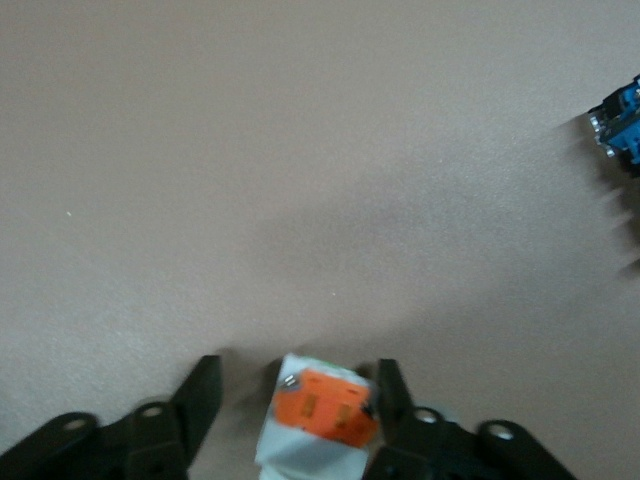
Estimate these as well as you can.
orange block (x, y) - (323, 410)
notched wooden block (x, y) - Not visible.
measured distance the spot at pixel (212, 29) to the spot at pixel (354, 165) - 9.0 cm.
